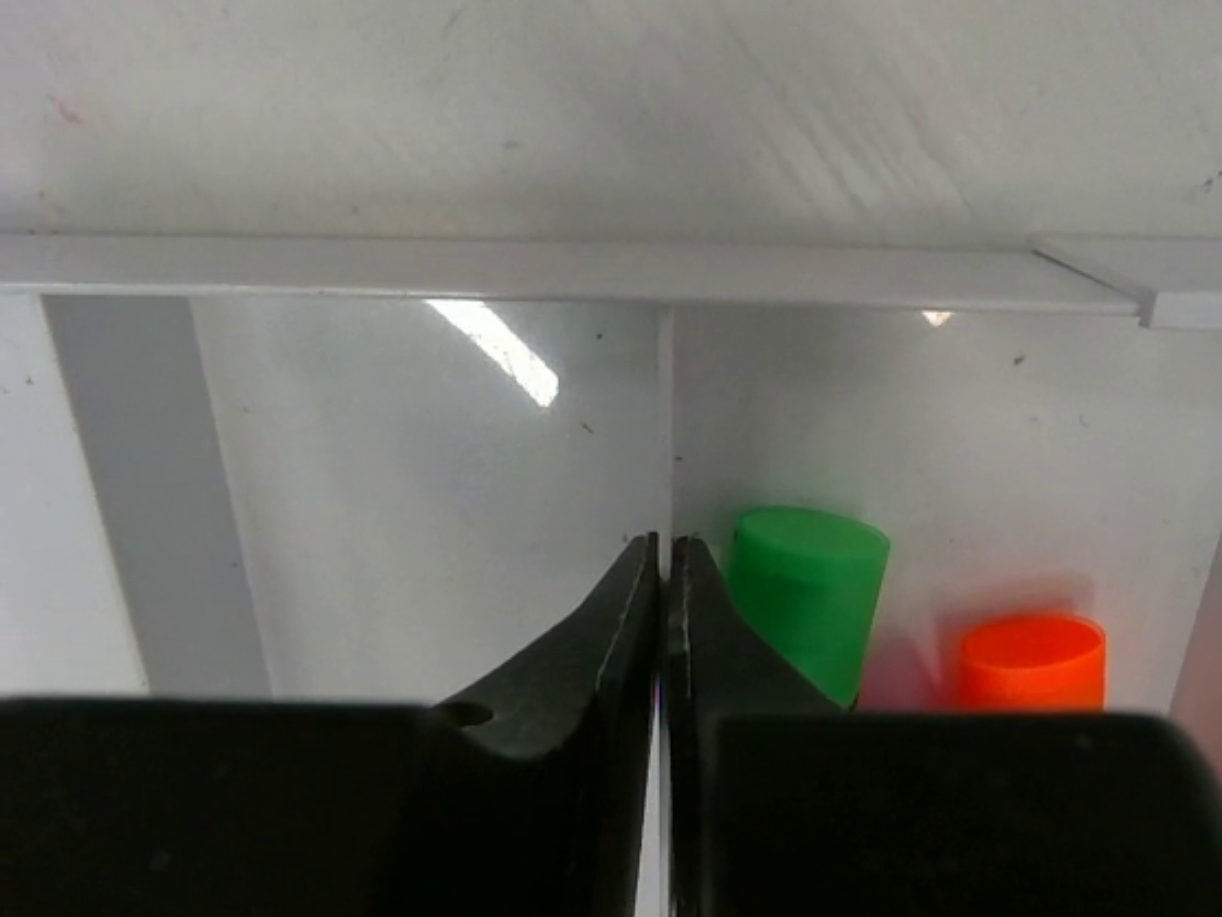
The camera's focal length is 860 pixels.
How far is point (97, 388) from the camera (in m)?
0.136
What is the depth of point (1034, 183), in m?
0.134
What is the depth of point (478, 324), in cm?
14.0
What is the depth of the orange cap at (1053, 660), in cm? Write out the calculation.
Real span: about 2.5 cm
Edges: (959, 660), (1104, 660)
Span in the image = 1104 - 959 = 145 px
Depth = focal length * real span / span in the image = 860 * 2.5 / 145 = 14.8 cm
